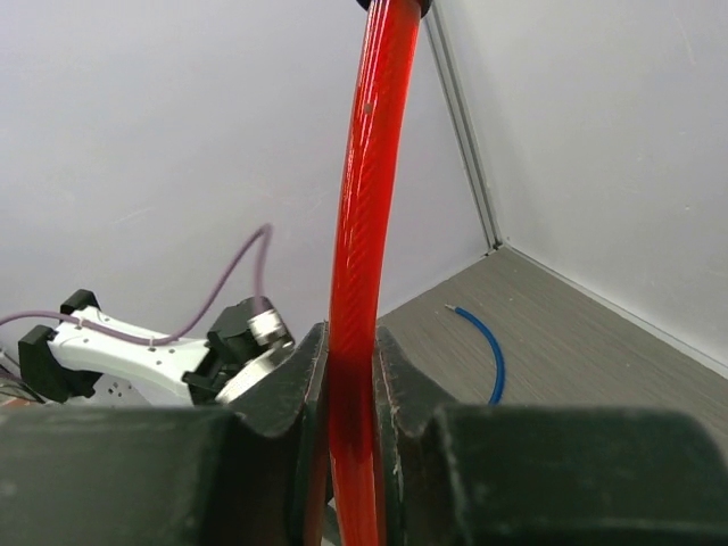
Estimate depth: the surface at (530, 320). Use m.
0.839m.
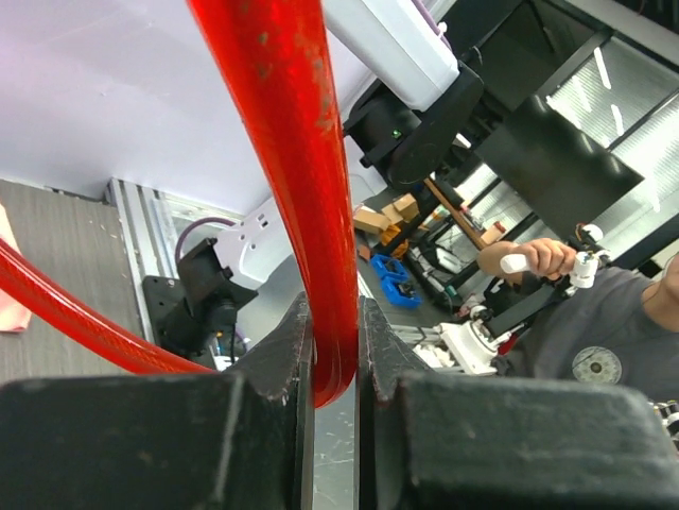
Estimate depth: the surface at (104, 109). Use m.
0.592m.
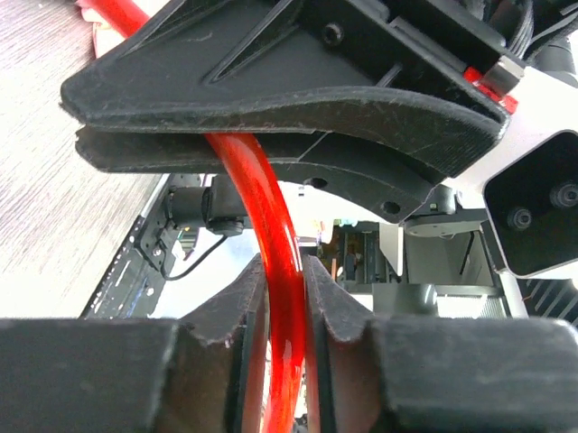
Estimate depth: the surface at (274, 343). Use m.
0.113m.
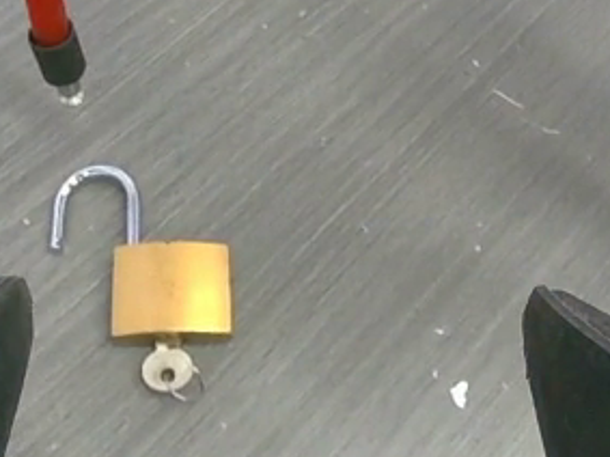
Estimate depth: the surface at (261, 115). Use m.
0.399m.
